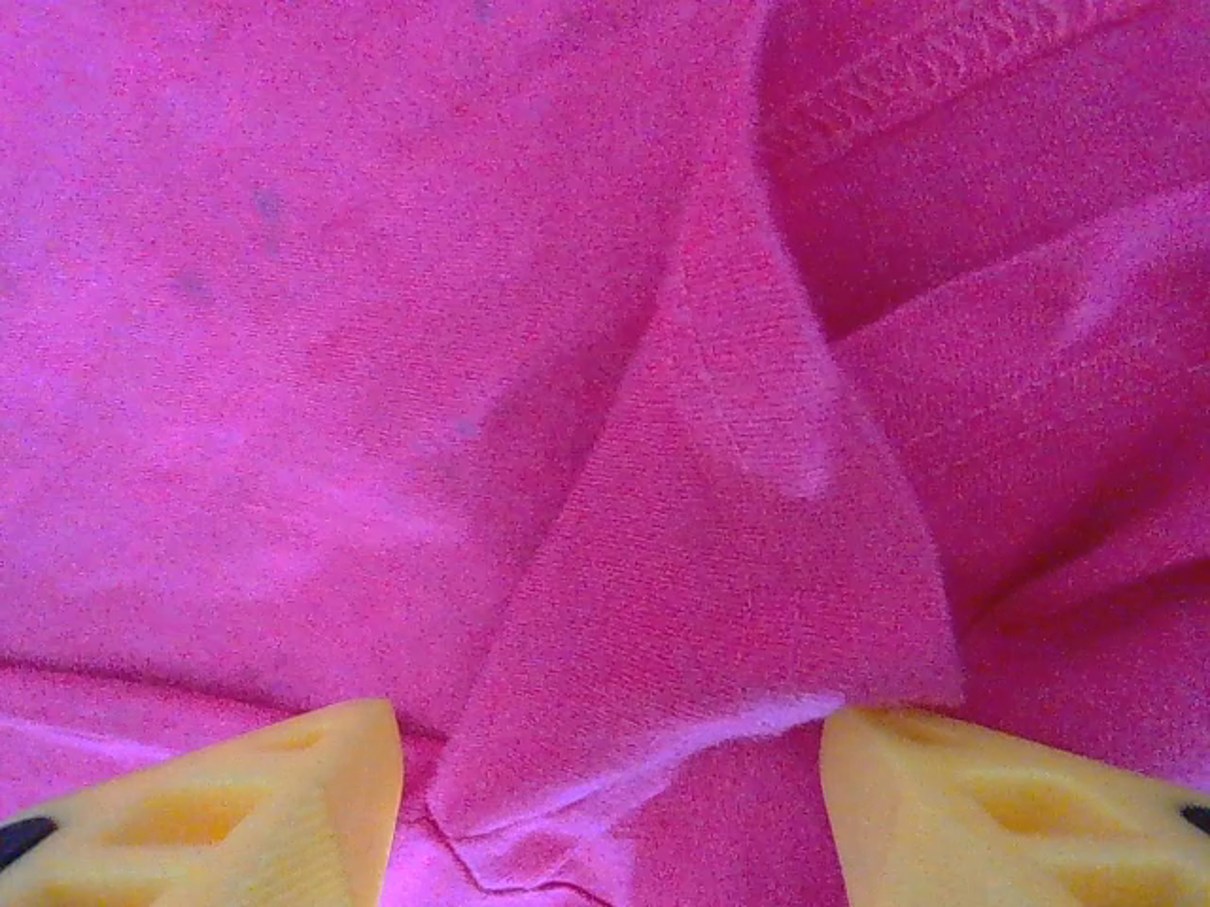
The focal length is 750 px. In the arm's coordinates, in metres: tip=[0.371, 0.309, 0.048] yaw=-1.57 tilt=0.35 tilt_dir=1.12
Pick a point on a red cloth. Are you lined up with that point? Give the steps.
Red cloth: pixel (522, 486)
Going straight down, the gripper lands at: (628, 695)
Error right in the picture ≈ -0.024 m
Error up in the picture ≈ 0.020 m
Picture right, in the arm's axes = (cos(yaw), sin(yaw)) = (cos(-1.57), sin(-1.57)) = (0.001, -1.000)
Picture up, in the arm's axes = (-sin(yaw), cos(yaw)) = (1.000, 0.001)
Move = error right · picture right + error up · picture up = -0.024 · (0.001, -1.000) + 0.020 · (1.000, 0.001) = (0.020, 0.024) m
Target = tip + move = (0.371, 0.309) + (0.020, 0.024) = (0.391, 0.333) m
Distance to move = √(0.020² + 0.024²) = 0.031 m
Lined up (within 0.02 m)? 0.031 ≥ 0.02, so no
